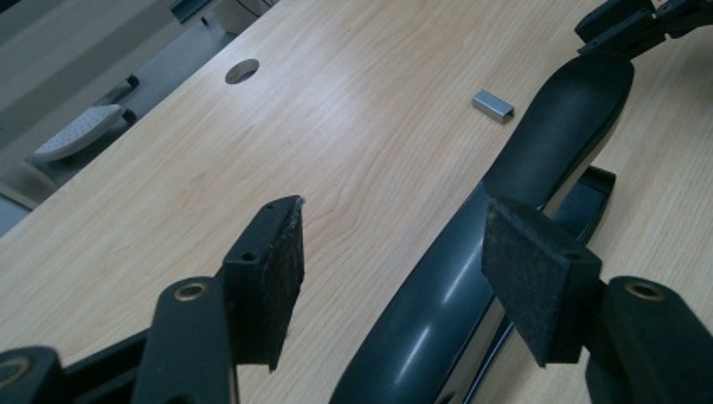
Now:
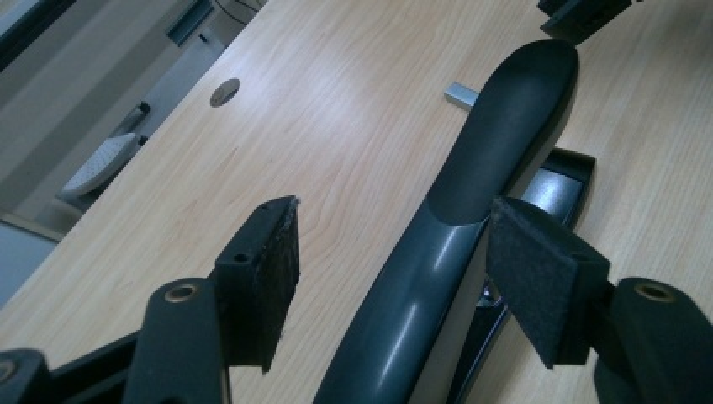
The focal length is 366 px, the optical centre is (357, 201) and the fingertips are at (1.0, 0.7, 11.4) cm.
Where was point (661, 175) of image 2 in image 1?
[675, 196]
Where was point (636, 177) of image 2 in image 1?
[651, 196]
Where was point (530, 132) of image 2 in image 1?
[582, 138]
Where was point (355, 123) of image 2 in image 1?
[379, 117]
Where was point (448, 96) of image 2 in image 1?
[475, 102]
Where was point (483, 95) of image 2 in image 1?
[539, 96]
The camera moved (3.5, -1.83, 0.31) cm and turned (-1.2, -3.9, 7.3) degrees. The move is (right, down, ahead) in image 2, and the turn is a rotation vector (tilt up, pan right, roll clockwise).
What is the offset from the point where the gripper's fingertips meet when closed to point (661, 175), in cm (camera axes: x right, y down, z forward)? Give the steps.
Same point in image 1: (675, 196)
Lens distortion: small
Corrected for the turn = (675, 196) rotated by (1.2, 3.9, -7.3) degrees = (718, 143)
Disparity in x = 718 - 661 = 57 px
Pixels from centre = 718 - 357 = 361 px
Depth = (focal length · move right - pixels from centre · move ahead) / disparity = (366 · 3.5 - 361 · 0.31) / 57 = (1281 - 111.91) / 57 = 1169.09 / 57 = 20.5 cm
Right of the camera ≈ 17.3 cm
Down from the camera ≈ -1.5 cm
Offset = (right, down, depth) - fingertips = (17.3, -1.5, 20.5) - (1.0, 0.7, 11.4) = (16.3, -2.2, 9.1) cm
Would the fingertips close on that exact spot? no
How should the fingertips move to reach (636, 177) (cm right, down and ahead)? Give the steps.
Same point in image 1: (651, 196)
Lens distortion: small
Corrected for the turn = (651, 196) rotated by (1.2, 3.9, -7.3) degrees = (691, 147)
Disparity in x = 691 - 636 = 55 px
Pixels from centre = 691 - 357 = 334 px
Depth = (focal length · move right - pixels from centre · move ahead) / disparity = (366 · 3.5 - 334 · 0.31) / 55 = (1281 - 103.54) / 55 = 1177.46 / 55 = 21.4 cm
Right of the camera ≈ 16.5 cm
Down from the camera ≈ -1.4 cm
Offset = (right, down, depth) - fingertips = (16.5, -1.4, 21.4) - (1.0, 0.7, 11.4) = (15.5, -2.1, 10.0) cm
Would the fingertips close on that exact spot? no
